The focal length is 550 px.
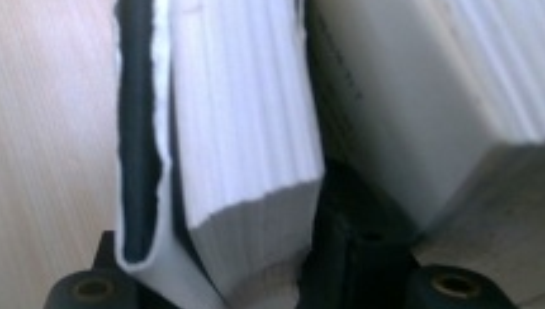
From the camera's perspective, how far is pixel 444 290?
0.241ft

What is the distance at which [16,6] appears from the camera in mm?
253

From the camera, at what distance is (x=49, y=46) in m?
0.25

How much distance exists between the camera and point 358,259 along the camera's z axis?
7.5 cm

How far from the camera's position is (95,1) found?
0.889ft

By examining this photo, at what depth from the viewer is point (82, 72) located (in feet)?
0.83

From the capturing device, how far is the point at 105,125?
24.8cm

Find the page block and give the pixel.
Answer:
[515,56]
